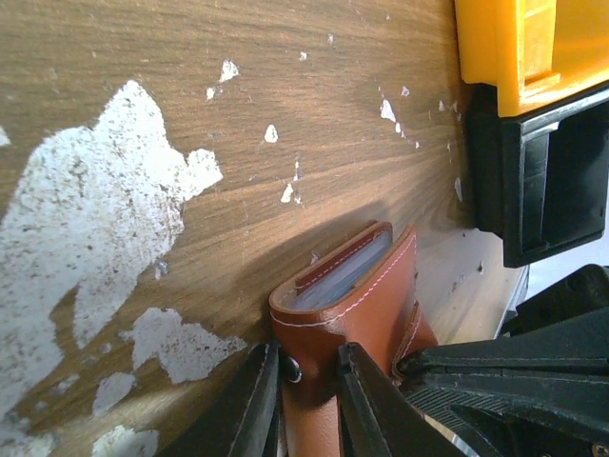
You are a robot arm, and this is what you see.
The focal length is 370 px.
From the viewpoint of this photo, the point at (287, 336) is 9 cm away.
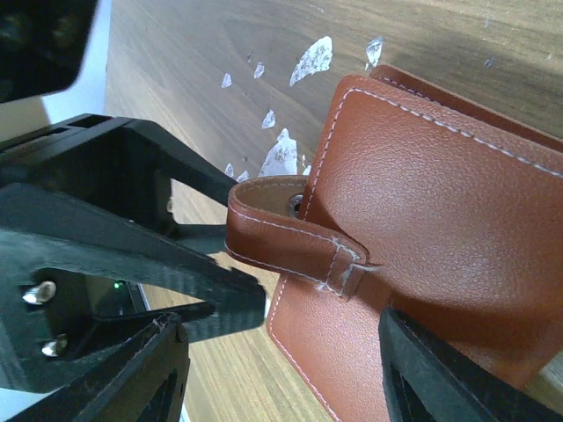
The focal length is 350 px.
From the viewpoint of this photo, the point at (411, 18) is 10 cm away.
